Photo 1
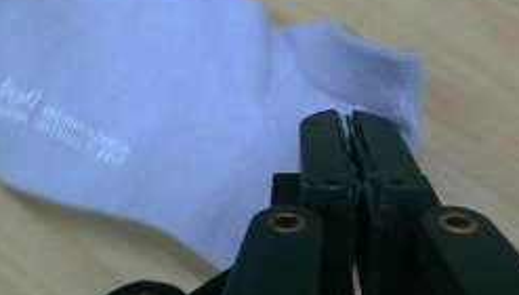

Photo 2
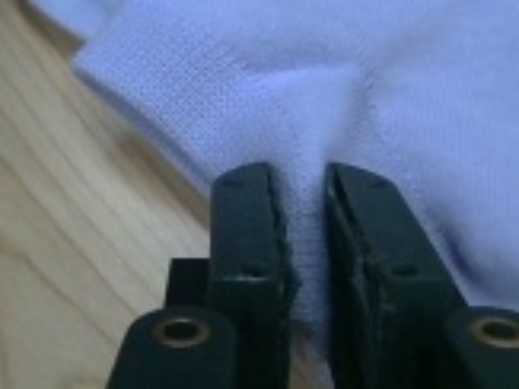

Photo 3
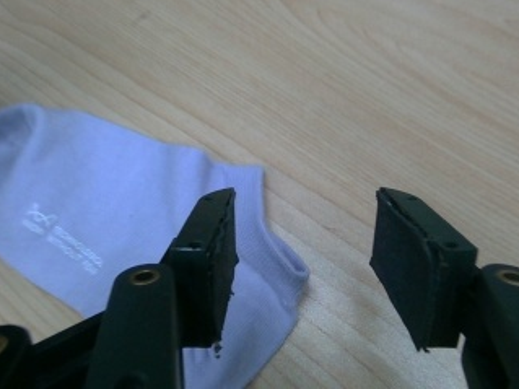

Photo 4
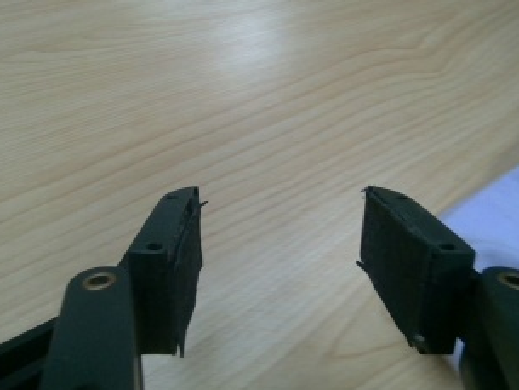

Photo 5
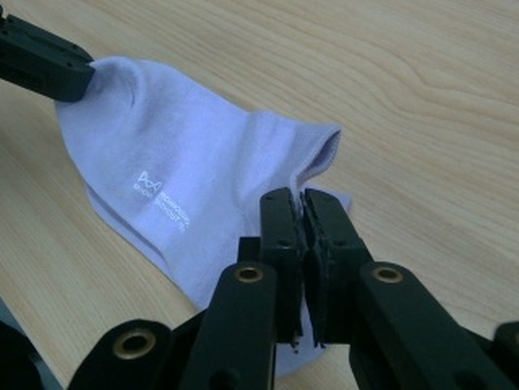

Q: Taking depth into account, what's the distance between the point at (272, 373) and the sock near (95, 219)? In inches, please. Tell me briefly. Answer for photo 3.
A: About 3.9in.
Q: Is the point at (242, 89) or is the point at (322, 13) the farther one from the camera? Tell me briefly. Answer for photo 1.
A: the point at (322, 13)
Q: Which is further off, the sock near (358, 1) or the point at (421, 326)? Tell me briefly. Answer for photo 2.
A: That's the sock near (358, 1).
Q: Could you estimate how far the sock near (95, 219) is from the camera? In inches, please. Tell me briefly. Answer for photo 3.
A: It's 6.3in away.
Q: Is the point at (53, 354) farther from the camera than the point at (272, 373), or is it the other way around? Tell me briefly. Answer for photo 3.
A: Probably the point at (272, 373).
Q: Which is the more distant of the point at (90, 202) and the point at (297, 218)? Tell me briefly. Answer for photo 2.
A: The point at (90, 202), I'd say.
